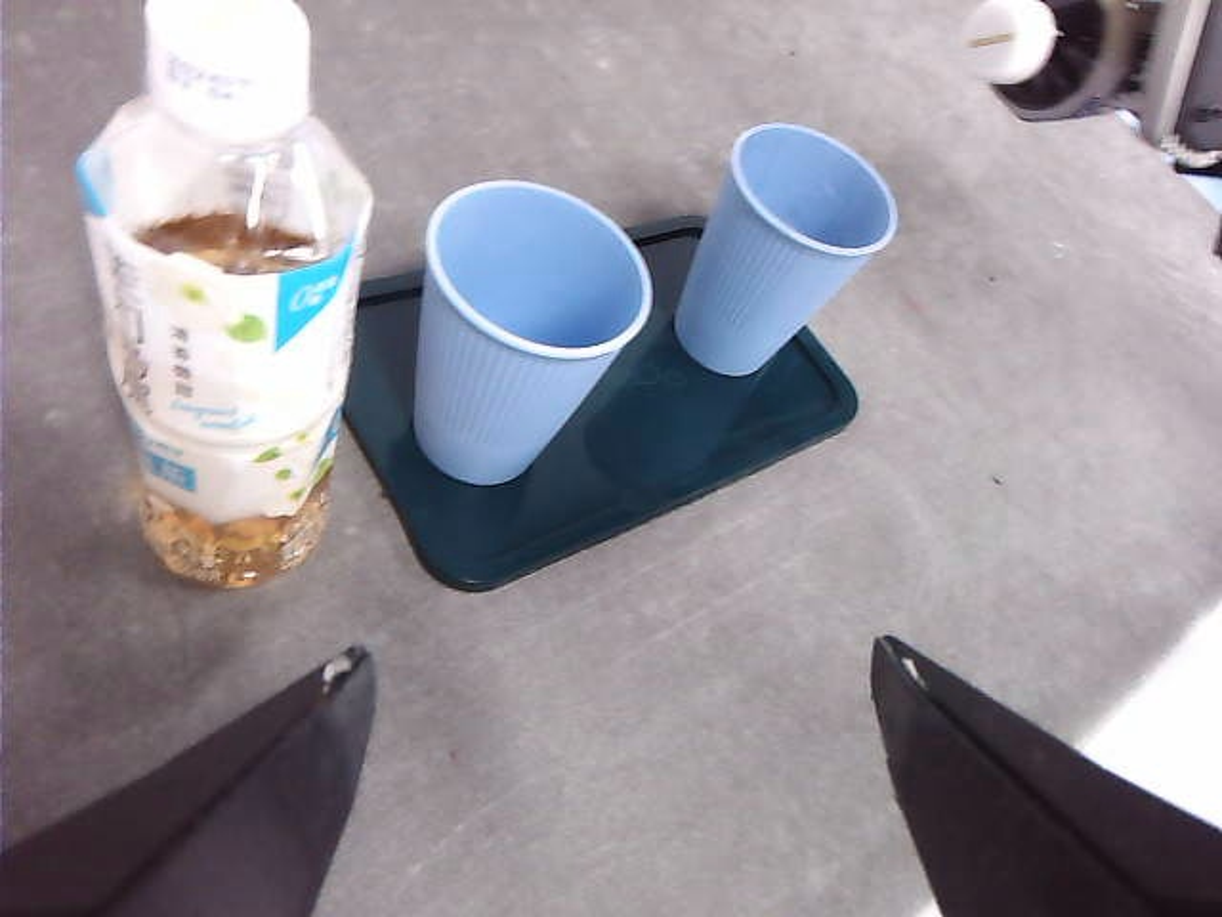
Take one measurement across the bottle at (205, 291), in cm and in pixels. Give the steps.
Actual size ≈ 6.1 cm
Endpoints: (104, 309), (359, 265)
Size in pixels = √((359 − 104)² + (309 − 265)²) = 259 px
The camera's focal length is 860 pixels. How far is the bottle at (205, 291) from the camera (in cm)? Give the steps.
Depth = focal length × actual size ÷ size in pixels = 860 × 6.1 ÷ 259 = 20.3 cm
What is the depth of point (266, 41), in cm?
17.4
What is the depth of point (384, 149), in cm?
46.6
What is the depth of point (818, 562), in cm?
42.0
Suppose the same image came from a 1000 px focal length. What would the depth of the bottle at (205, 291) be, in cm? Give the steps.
Depth = focal length × actual size ÷ size in pixels = 1000 × 6.1 ÷ 259 = 23.6 cm
